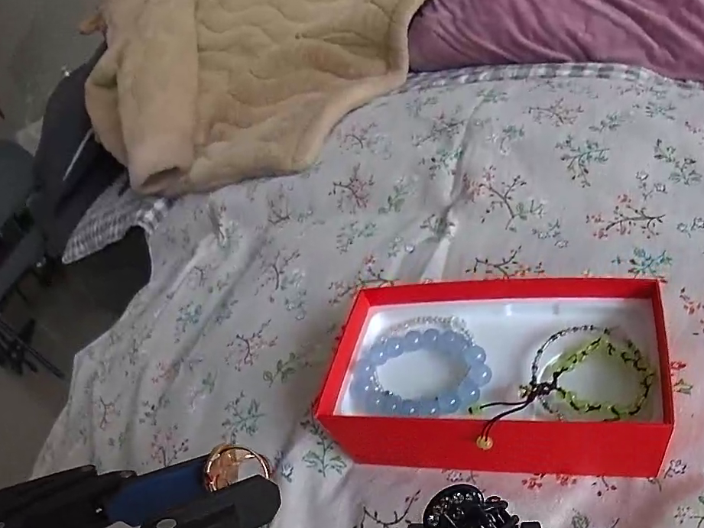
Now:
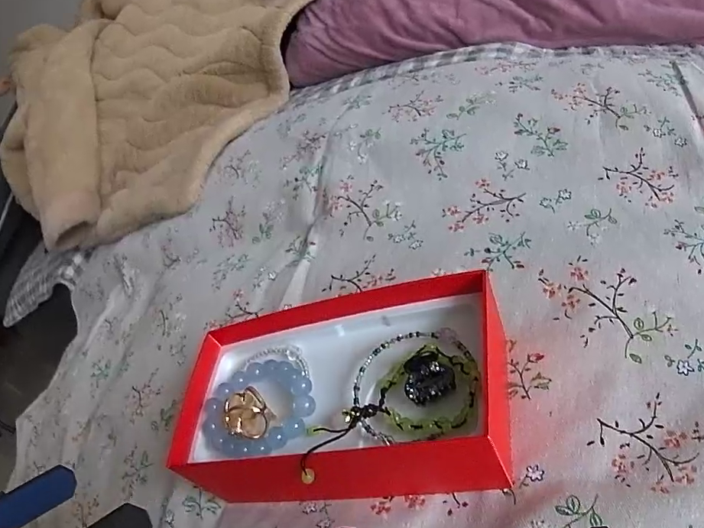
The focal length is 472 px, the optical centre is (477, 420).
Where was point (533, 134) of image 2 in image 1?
[671, 161]
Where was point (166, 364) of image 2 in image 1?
[281, 317]
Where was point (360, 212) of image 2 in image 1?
[503, 202]
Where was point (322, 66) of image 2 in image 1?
[443, 55]
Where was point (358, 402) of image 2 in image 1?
[535, 379]
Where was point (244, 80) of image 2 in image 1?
[364, 54]
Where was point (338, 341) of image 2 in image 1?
[505, 320]
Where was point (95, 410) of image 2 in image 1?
[185, 354]
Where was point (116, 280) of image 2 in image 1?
[208, 230]
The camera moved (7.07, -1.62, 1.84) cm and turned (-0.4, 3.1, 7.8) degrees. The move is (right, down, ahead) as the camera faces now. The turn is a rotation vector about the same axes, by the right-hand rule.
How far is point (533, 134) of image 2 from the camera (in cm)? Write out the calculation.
Same point in image 1: (671, 161)
Lens distortion: too large to triangulate
Depth by eye: about 31.6 cm
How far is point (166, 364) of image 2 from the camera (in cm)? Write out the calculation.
Same point in image 1: (281, 317)
Lens distortion: too large to triangulate
Depth by eye: about 33.4 cm
